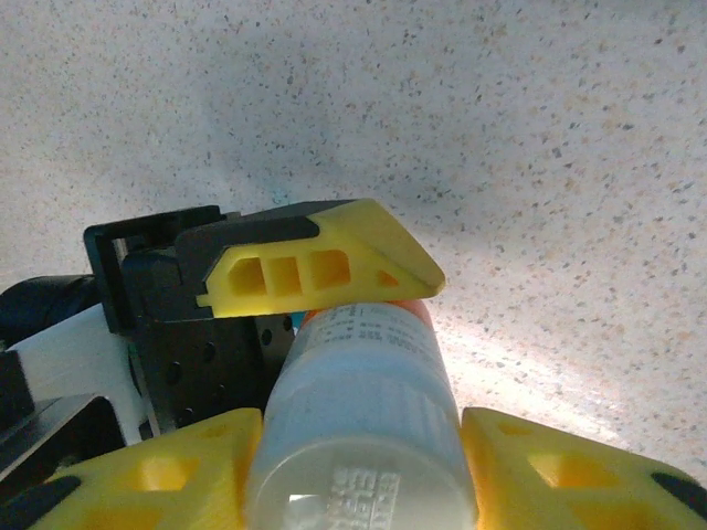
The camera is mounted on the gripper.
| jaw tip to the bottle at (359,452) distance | 2.4 centimetres |
